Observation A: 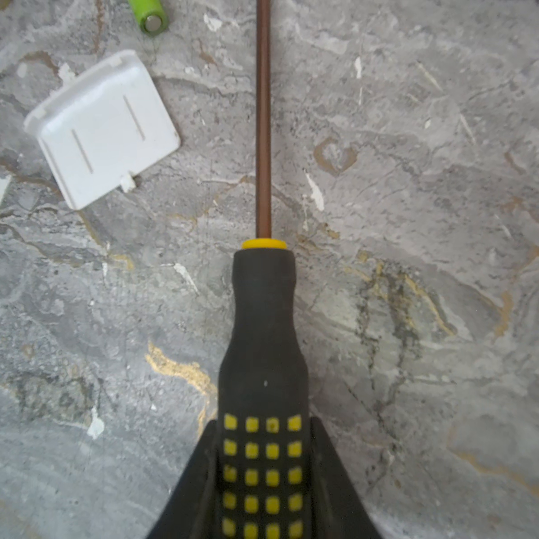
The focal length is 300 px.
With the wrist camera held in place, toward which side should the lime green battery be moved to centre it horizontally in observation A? Right
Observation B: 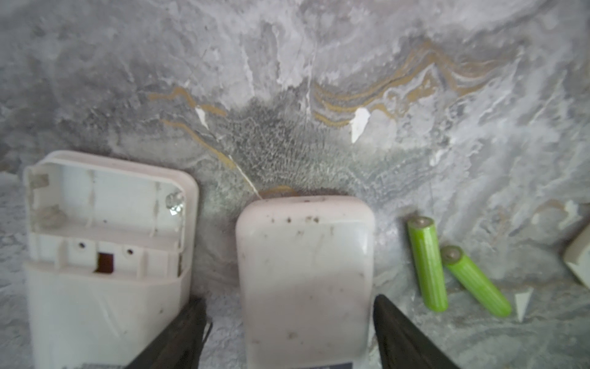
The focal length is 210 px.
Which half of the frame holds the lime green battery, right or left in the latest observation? Right
